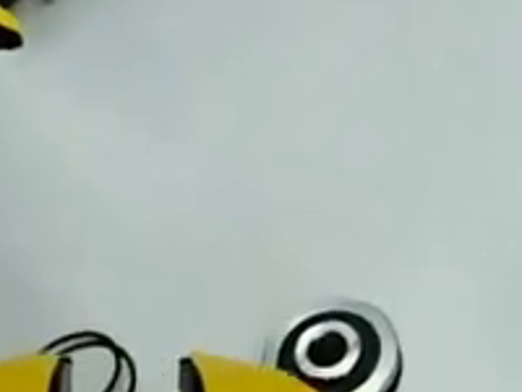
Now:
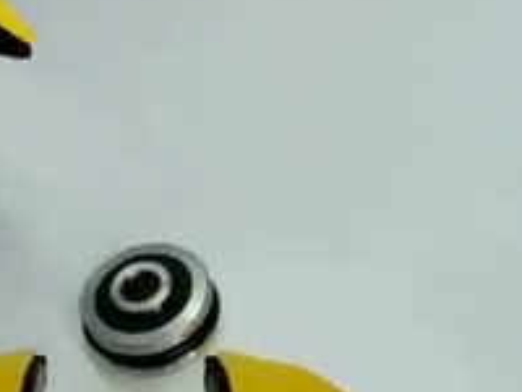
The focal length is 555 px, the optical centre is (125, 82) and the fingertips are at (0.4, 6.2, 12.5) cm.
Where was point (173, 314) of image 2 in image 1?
[364, 377]
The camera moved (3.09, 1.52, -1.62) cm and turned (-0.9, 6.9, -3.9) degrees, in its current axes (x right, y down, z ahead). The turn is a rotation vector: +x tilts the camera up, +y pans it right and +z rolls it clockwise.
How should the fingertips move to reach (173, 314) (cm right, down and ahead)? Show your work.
Same point in image 1: (364, 377)
Lens distortion: too large to triangulate
Estimated depth ≈ 15.2 cm
Right of the camera ≈ 1.4 cm
Down from the camera ≈ 6.8 cm
Offset = (right, down, depth) - fingertips = (1.4, 6.8, 15.2) - (0.4, 6.2, 12.5) = (1.0, 0.6, 2.7) cm
Between the fingers? no
